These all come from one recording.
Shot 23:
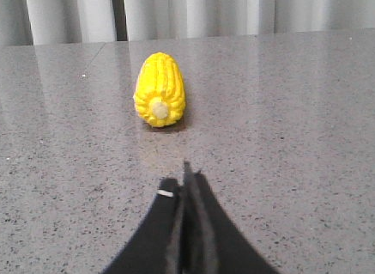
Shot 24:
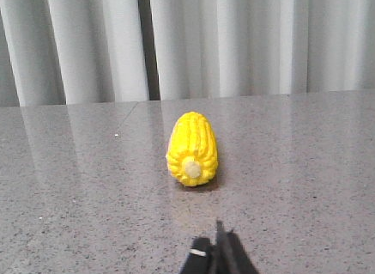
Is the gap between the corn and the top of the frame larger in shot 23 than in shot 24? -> No.
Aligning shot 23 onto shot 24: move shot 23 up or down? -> Down.
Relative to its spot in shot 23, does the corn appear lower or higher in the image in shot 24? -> Lower.
